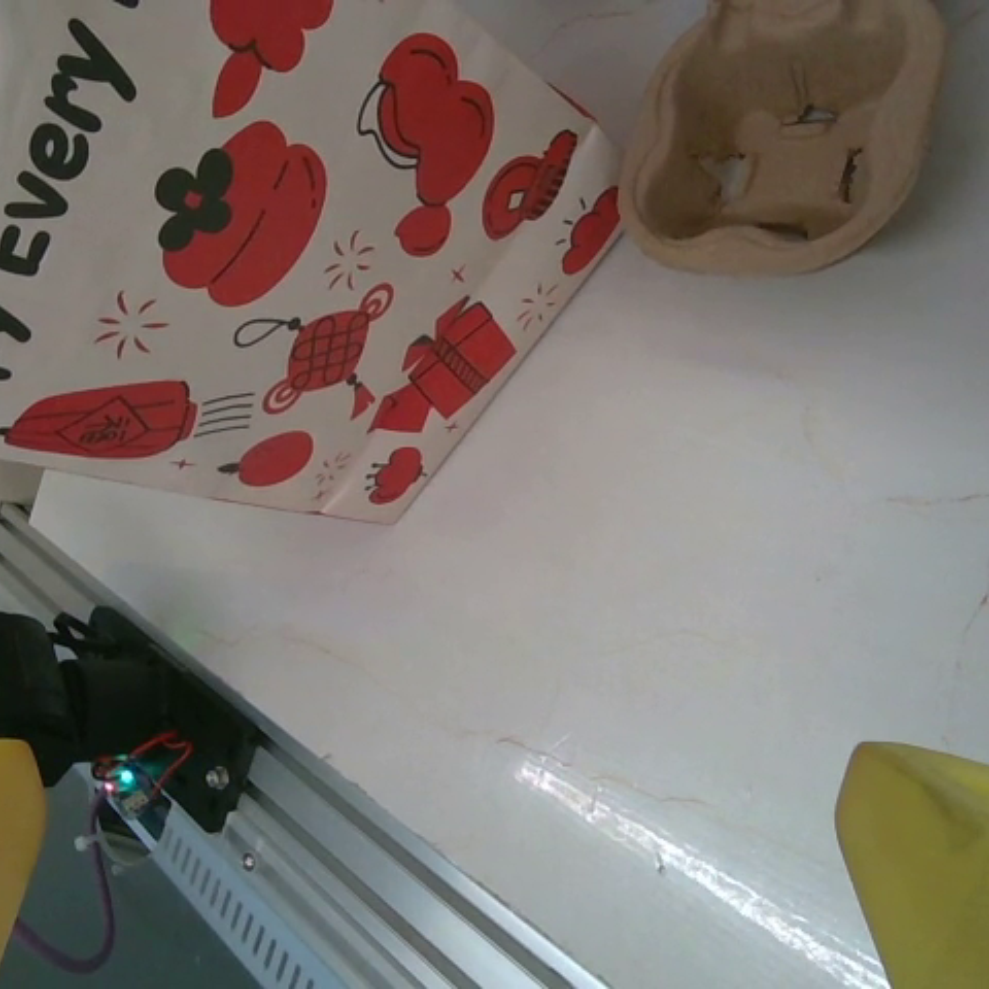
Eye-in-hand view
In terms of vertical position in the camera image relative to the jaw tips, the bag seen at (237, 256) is further up.
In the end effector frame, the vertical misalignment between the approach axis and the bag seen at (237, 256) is 0.9 inches up.
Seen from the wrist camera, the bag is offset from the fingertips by 2.5 inches left.
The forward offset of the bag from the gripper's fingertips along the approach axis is 7.7 inches.
